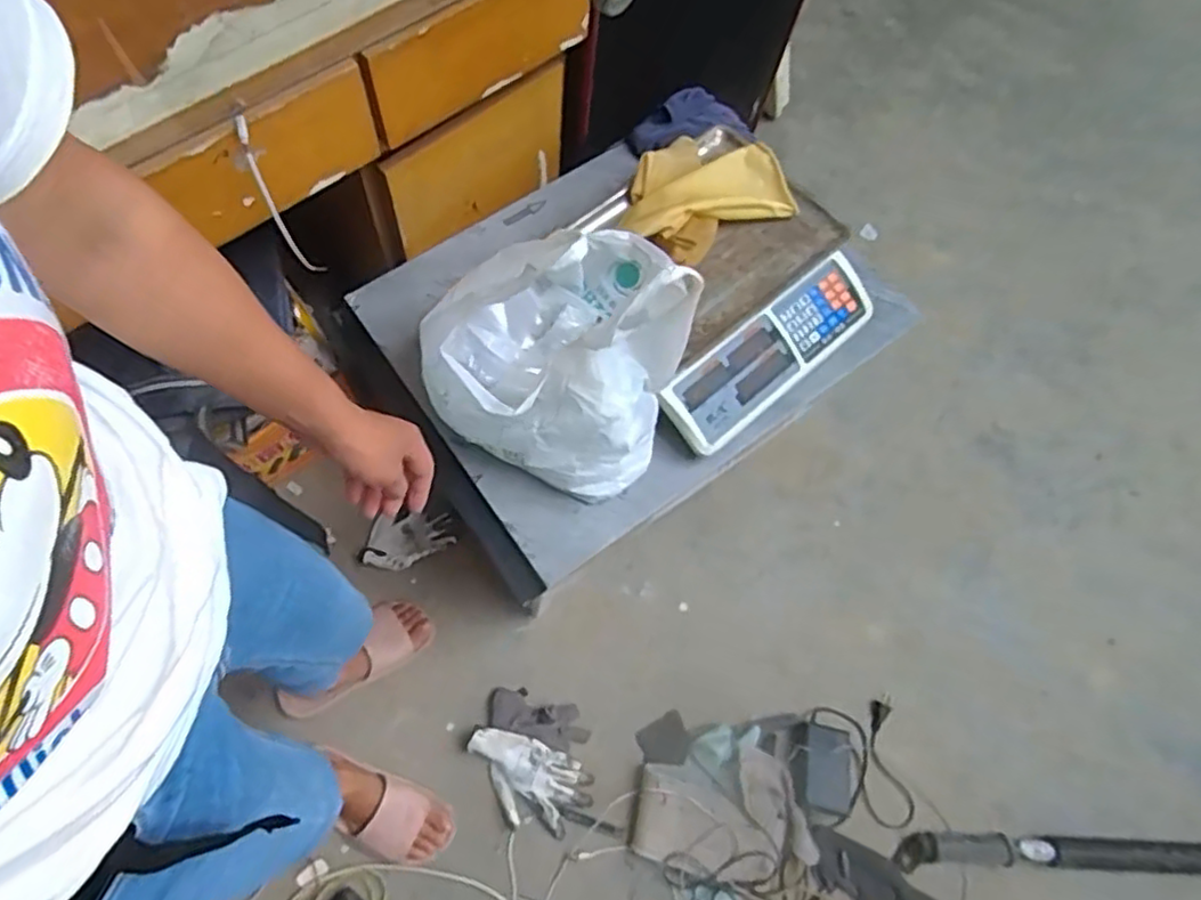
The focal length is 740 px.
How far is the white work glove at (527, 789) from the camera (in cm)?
112.5
